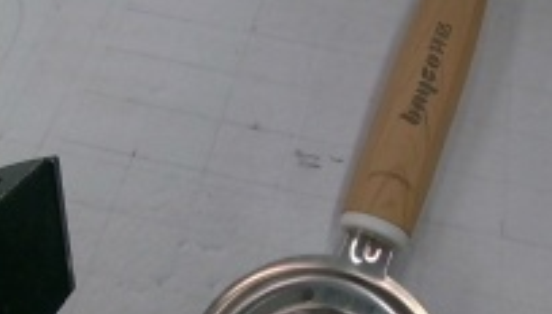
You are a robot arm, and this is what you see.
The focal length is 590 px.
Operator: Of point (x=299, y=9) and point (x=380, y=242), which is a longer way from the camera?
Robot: point (x=299, y=9)
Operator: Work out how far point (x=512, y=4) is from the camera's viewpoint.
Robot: about 9.0 inches
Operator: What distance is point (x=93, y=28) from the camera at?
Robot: about 8.5 inches
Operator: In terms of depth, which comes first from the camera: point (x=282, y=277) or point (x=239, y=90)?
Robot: point (x=282, y=277)
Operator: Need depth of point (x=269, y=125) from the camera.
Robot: about 7.8 inches
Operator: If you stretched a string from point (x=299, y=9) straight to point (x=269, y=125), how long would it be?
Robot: about 2.1 inches
